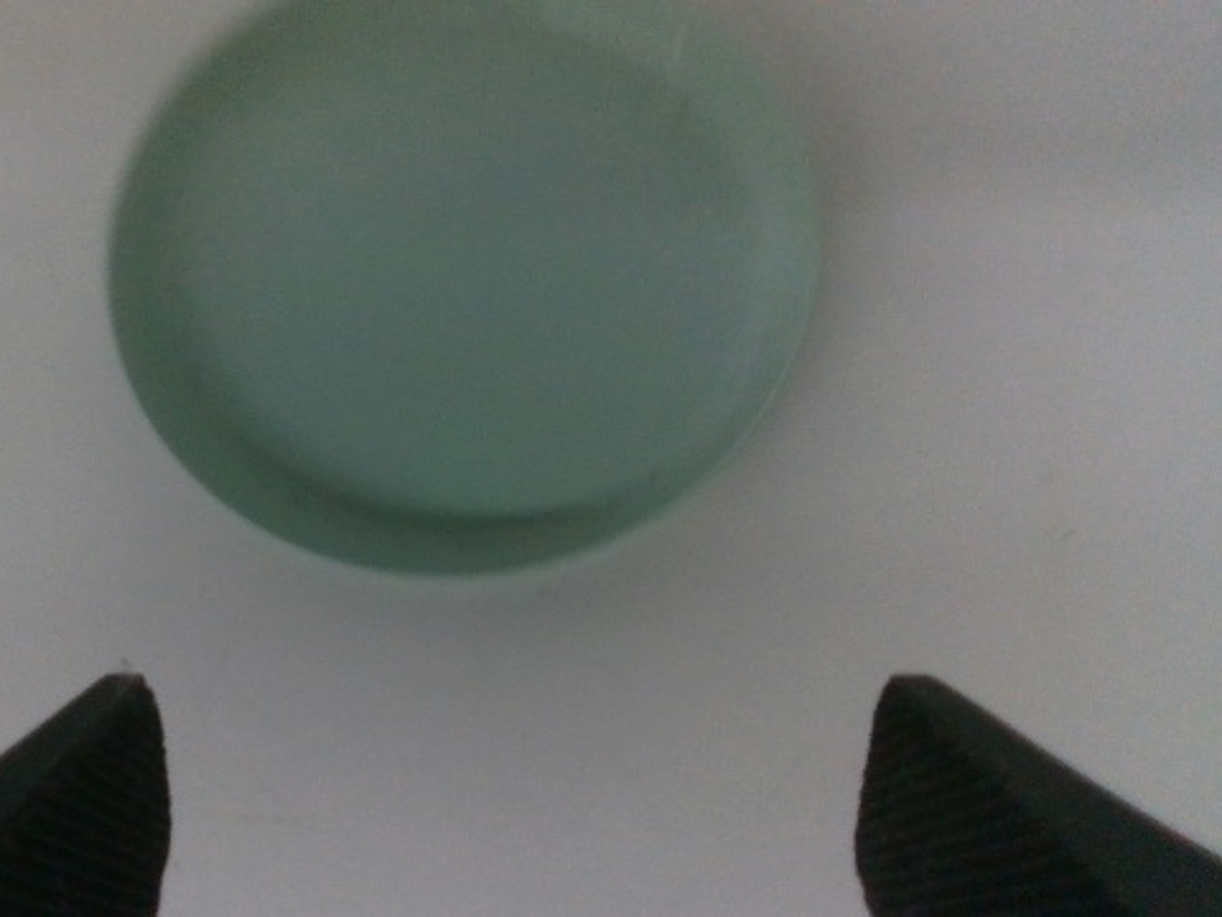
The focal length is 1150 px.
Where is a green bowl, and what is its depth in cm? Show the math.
Pixel: (464, 245)
Endpoints: (113, 286), (813, 286)
Apparent size = 813 - 113 = 700 px
True size ~ 18.6 cm
Distance from the camera = focal length * true size / apparent size = 1150 * 18.6 / 700 = 30.6 cm
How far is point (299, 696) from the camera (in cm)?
29.8
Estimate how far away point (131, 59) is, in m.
0.35
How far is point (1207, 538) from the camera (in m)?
0.28
